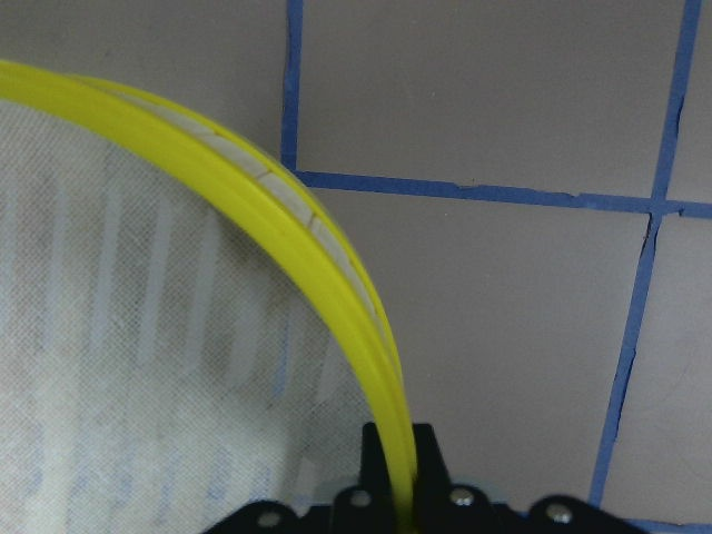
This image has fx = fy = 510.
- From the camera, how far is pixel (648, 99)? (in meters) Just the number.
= 0.312
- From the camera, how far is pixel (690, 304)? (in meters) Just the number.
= 0.341
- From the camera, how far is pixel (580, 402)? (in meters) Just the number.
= 0.358
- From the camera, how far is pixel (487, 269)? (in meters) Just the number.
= 0.337
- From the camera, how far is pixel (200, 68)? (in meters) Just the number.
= 0.315
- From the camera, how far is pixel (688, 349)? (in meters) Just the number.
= 0.348
